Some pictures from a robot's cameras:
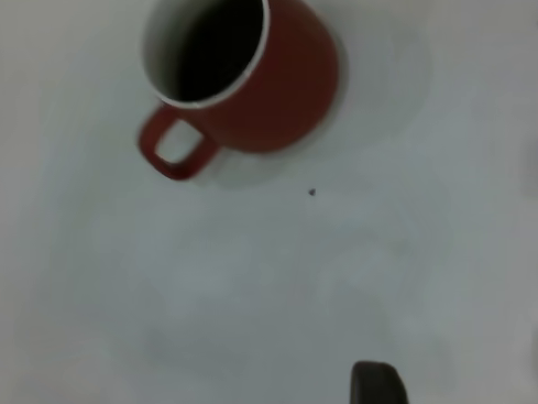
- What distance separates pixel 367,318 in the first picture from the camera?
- It's about 37.4 centimeters away.
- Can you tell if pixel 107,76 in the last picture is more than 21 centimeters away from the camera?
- yes
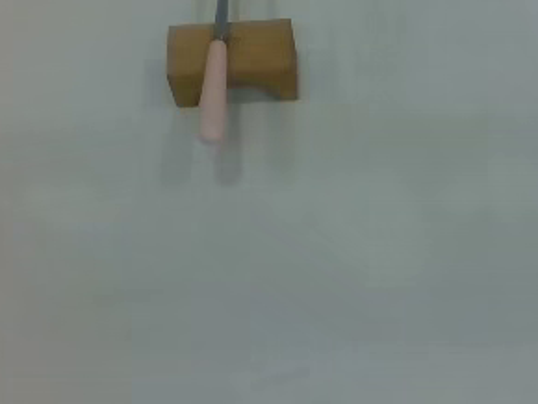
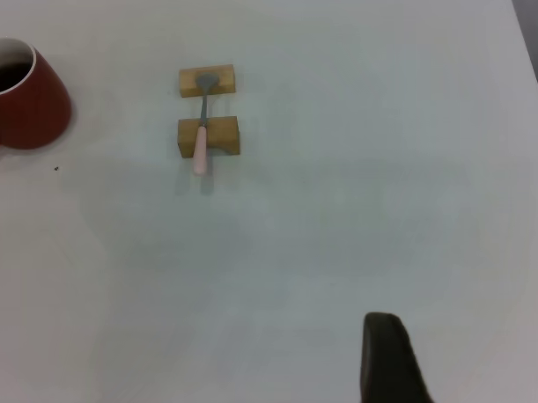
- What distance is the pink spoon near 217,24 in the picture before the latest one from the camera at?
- Close to 55.4 centimeters.
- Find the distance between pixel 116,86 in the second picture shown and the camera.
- It's roughly 58.6 centimeters from the lens.
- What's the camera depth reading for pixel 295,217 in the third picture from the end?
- Looks like 40.8 centimeters.
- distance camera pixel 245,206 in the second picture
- About 54.4 centimeters.
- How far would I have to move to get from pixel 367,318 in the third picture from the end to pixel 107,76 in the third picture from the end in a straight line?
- That's roughly 26.7 centimeters.
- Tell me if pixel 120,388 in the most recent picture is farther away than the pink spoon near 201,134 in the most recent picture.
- no
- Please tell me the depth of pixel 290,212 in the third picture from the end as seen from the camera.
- It's 41.0 centimeters away.
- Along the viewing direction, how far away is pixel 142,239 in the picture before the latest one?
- Depth: 54.0 centimeters.
